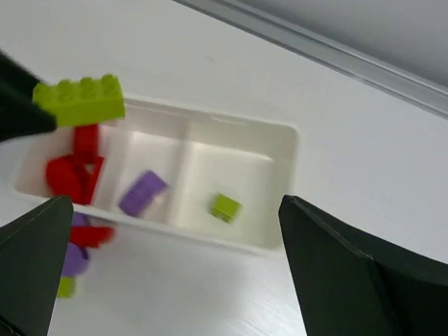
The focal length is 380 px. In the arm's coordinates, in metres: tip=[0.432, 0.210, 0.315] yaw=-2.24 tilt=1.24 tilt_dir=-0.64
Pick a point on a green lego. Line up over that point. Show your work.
Green lego: pixel (90, 101)
Going straight down, the gripper lands at: (203, 267)
Offset right in the picture ≈ -0.067 m
Offset up in the picture ≈ 0.093 m
Picture right, in the arm's axes = (cos(yaw), sin(yaw)) = (cos(-2.24), sin(-2.24)) = (-0.620, -0.784)
Picture up, in the arm's axes = (-sin(yaw), cos(yaw)) = (0.784, -0.620)
Move = offset right × picture right + offset up × picture up = -0.067 × (-0.620, -0.784) + 0.093 × (0.784, -0.620) = (0.114, -0.005) m
Goal = tip + move = (0.432, 0.210) + (0.114, -0.005) = (0.546, 0.205) m
Length of the move = √(0.114² + (-0.005)²) = 0.114 m
Lined up already (within 0.02 m)? 0.114 ≥ 0.02, so no
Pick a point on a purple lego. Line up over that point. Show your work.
Purple lego: pixel (148, 186)
Going straight down, the gripper lands at: (203, 267)
Offset right in the picture ≈ -0.064 m
Offset up in the picture ≈ 0.095 m
Picture right, in the arm's axes = (cos(yaw), sin(yaw)) = (cos(-2.24), sin(-2.24)) = (-0.620, -0.784)
Picture up, in the arm's axes = (-sin(yaw), cos(yaw)) = (0.784, -0.620)
Move = offset right × picture right + offset up × picture up = -0.064 × (-0.620, -0.784) + 0.095 × (0.784, -0.620) = (0.114, -0.009) m
Goal = tip + move = (0.432, 0.210) + (0.114, -0.009) = (0.546, 0.201) m
Length of the move = √(0.114² + (-0.009)²) = 0.114 m
Lined up already (within 0.02 m)? 0.114 ≥ 0.02, so no
